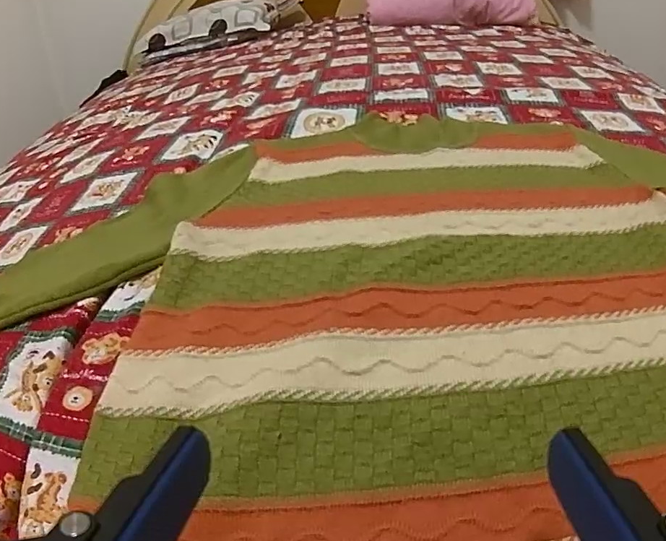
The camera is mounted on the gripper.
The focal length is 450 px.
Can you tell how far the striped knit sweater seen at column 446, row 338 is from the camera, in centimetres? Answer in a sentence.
The striped knit sweater seen at column 446, row 338 lies at roughly 21.0 centimetres from the camera.
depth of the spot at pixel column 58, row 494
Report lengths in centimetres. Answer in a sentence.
Relative to the camera, the spot at pixel column 58, row 494 sits at a depth of 17.6 centimetres.
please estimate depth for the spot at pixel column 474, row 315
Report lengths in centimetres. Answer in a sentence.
Seen from the camera, the spot at pixel column 474, row 315 lies at a depth of 22.0 centimetres.
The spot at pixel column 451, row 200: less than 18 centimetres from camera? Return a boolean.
False
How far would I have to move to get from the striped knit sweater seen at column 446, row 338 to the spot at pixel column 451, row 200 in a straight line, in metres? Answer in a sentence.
As the crow flies, the striped knit sweater seen at column 446, row 338 to the spot at pixel column 451, row 200 is 0.144 metres.
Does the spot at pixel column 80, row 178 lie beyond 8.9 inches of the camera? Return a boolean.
True
